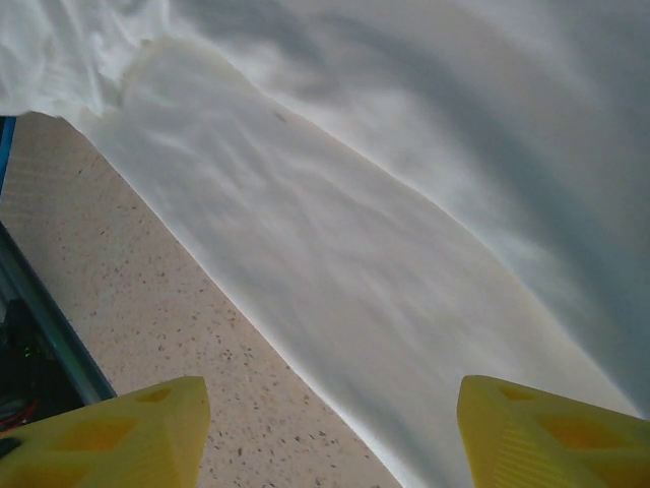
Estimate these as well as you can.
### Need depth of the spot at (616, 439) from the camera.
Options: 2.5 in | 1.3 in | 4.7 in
2.5 in

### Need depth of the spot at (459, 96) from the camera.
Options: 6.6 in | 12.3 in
6.6 in

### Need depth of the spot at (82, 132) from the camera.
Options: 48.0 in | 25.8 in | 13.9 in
13.9 in

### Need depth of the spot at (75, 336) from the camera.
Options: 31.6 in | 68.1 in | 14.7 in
14.7 in

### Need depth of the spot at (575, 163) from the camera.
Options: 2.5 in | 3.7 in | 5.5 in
5.5 in

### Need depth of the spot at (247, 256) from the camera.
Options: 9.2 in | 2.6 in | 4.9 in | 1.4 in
9.2 in

